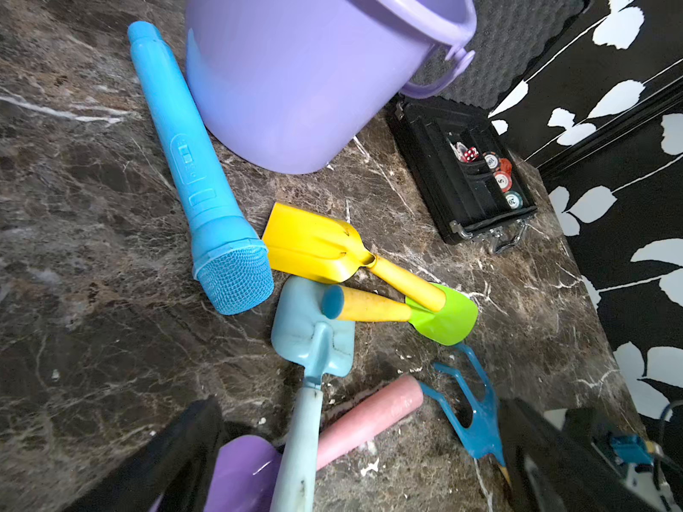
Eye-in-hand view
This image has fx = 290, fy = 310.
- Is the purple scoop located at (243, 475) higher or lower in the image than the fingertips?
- lower
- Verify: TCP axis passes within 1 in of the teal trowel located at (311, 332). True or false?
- false
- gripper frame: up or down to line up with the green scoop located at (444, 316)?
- down
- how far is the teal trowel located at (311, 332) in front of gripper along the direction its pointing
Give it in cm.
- 9.8 cm
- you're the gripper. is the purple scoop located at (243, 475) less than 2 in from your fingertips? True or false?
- false
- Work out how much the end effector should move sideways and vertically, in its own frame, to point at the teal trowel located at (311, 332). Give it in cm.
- left 3.4 cm and down 5.7 cm
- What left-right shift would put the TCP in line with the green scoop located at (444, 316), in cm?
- right 9.5 cm
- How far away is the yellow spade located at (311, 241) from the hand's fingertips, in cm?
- 16.8 cm
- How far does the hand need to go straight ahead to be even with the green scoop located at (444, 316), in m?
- 0.189 m
